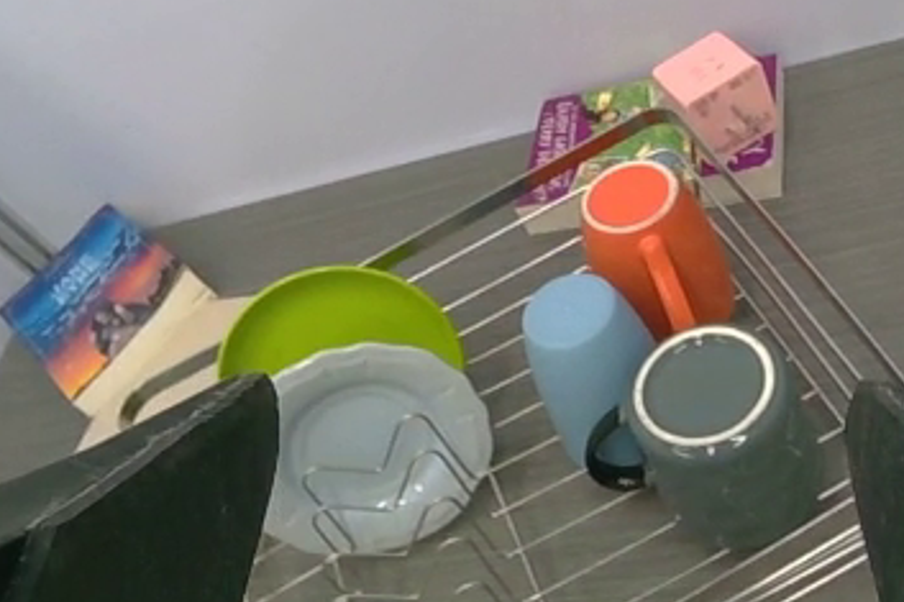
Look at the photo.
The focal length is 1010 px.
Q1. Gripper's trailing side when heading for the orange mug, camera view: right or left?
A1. left

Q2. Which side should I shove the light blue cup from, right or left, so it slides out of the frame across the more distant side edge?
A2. right

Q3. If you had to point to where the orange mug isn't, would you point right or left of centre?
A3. left

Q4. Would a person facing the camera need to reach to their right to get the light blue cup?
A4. no

